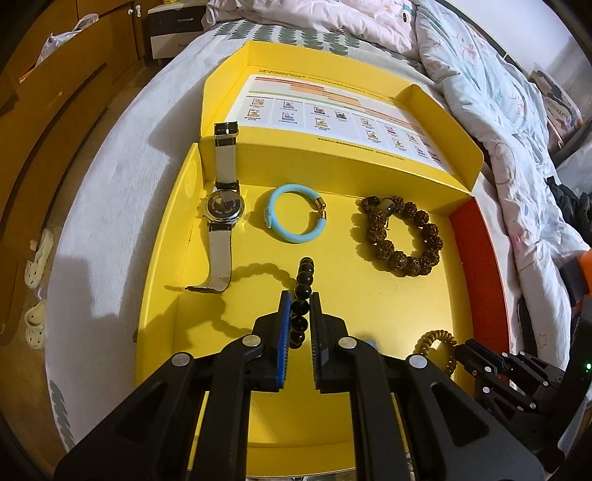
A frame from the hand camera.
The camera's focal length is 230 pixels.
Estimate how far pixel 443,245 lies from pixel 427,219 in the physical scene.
47mm.
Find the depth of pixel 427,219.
232mm.
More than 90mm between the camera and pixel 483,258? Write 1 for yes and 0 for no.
1
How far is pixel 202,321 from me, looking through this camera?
165mm.
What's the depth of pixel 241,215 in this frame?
211mm.
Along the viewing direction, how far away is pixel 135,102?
259mm.
